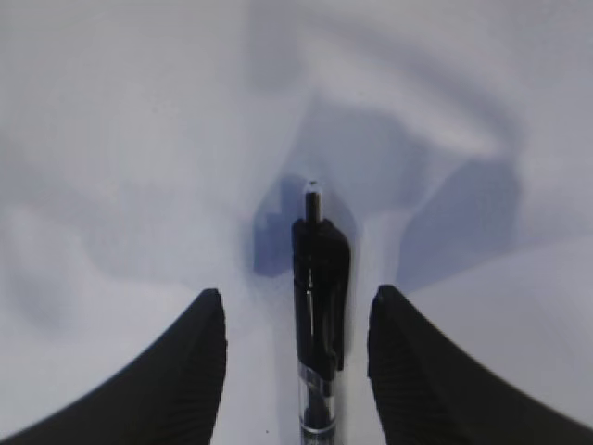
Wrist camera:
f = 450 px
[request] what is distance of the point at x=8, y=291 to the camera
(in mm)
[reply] 151
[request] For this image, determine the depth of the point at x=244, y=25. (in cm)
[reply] 11.1
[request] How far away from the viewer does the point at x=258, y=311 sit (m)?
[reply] 0.141
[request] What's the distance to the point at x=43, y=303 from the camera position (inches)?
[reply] 5.9
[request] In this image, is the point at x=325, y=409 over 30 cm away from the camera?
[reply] no
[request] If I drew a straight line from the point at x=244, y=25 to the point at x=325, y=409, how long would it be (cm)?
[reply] 11.3
